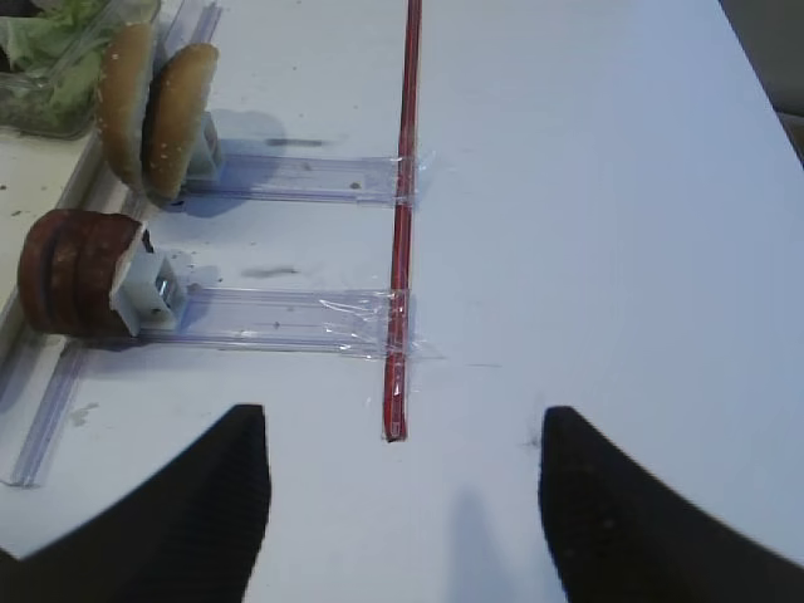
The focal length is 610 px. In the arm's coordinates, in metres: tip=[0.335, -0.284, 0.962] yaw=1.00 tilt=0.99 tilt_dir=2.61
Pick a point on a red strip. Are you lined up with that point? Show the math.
Red strip: at (405, 214)
Where the gripper would land if lowered straight down: (423, 576)
Error right in the picture ≈ -0.008 m
Error up in the picture ≈ 0.180 m
Picture right, in the arm's axes = (cos(yaw), sin(yaw)) = (cos(1.00), sin(1.00)) = (0.540, 0.841)
Picture up, in the arm's axes = (-sin(yaw), cos(yaw)) = (-0.841, 0.540)
Move = error right × picture right + error up × picture up = -0.008 × (0.540, 0.841) + 0.180 × (-0.841, 0.540) = (-0.156, 0.090) m
Goal = tip + move = (0.335, -0.284) + (-0.156, 0.090) = (0.179, -0.194) m
Length of the move = √((-0.156)² + 0.090²) = 0.180 m
Lined up (within 0.02 m)? 0.180 ≥ 0.02, so no
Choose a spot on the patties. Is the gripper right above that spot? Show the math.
Patties: at (76, 273)
Where the gripper would land if lowered straight down: (423, 576)
Error right in the picture ≈ -0.136 m
Error up in the picture ≈ 0.103 m
Picture right, in the arm's axes = (cos(yaw), sin(yaw)) = (cos(1.00), sin(1.00)) = (0.540, 0.841)
Picture up, in the arm's axes = (-sin(yaw), cos(yaw)) = (-0.841, 0.540)
Move = error right × picture right + error up × picture up = -0.136 × (0.540, 0.841) + 0.103 × (-0.841, 0.540) = (-0.160, -0.059) m
Goal = tip + move = (0.335, -0.284) + (-0.160, -0.059) = (0.175, -0.343) m
Length of the move = √((-0.160)² + (-0.059)²) = 0.171 m
Lined up (within 0.02 m)? 0.171 ≥ 0.02, so no
